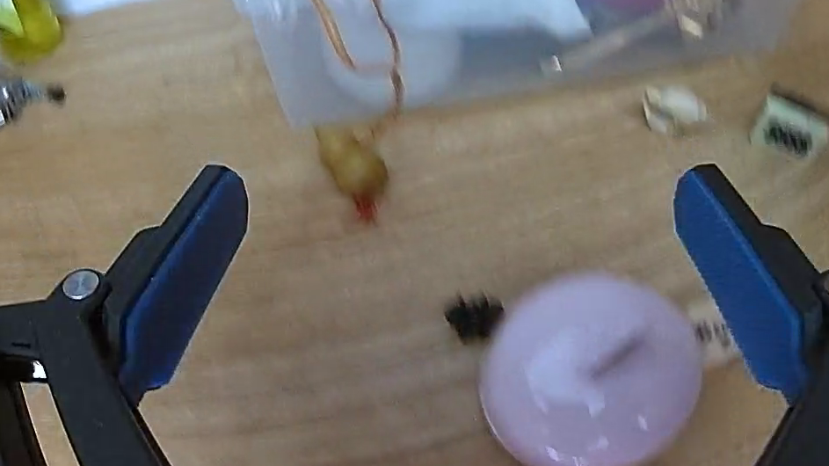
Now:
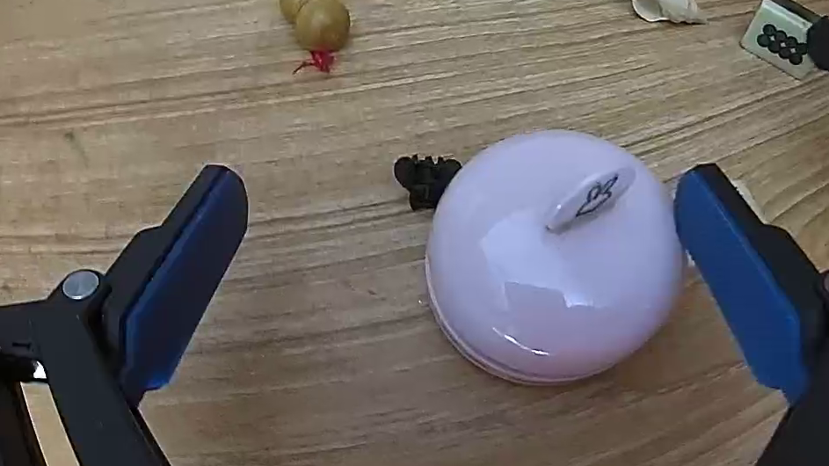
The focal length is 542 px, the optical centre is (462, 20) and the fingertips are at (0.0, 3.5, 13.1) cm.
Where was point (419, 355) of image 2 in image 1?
[478, 464]
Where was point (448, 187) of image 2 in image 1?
[495, 329]
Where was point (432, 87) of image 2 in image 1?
[468, 225]
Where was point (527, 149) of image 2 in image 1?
[565, 290]
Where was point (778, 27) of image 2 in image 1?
[783, 122]
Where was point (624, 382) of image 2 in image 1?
out of view
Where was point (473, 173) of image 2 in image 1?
[517, 315]
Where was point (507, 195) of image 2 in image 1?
[547, 326]
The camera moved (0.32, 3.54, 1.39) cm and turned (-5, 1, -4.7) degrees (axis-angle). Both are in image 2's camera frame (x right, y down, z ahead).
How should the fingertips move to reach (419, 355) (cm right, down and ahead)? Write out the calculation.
Same point in image 1: (478, 464)
Lens distortion: too large to triangulate
Estimated depth ≈ 11.5 cm
Right of the camera ≈ -1.1 cm
Down from the camera ≈ 8.3 cm
From the fingertips = (right, down, depth) − fingertips = (-1.1, 8.3, 11.5) − (0.0, 3.5, 13.1) = (-1.1, 4.8, -1.6) cm
Between the fingers? no
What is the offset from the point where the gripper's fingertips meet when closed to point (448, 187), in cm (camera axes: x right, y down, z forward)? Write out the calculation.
Same point in image 1: (495, 329)
Lens distortion: too large to triangulate
Estimated depth ≈ 11.9 cm
Right of the camera = (x − centre x) × depth / focal length = (448 − 462) × 11.9 / 542 = -0.3 cm
Down from the camera = (y − centre y) × depth / focal length = (187 − 20) × 11.9 / 542 = 3.7 cm
From the fingertips = (right, down, depth) − fingertips = (-0.3, 3.7, 11.9) − (0.0, 3.5, 13.1) = (-0.3, 0.2, -1.2) cm
Between the fingers? yes
